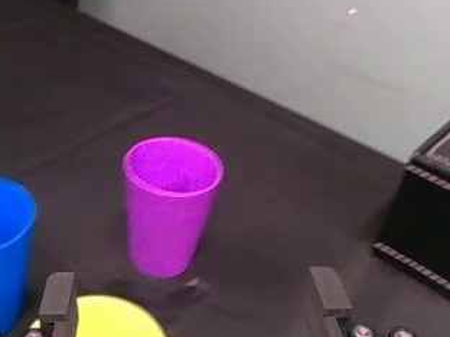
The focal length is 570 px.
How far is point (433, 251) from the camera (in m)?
0.398
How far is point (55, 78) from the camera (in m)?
0.631
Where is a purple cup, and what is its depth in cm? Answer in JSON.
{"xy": [173, 174], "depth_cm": 41.2}
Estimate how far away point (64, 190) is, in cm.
46.5
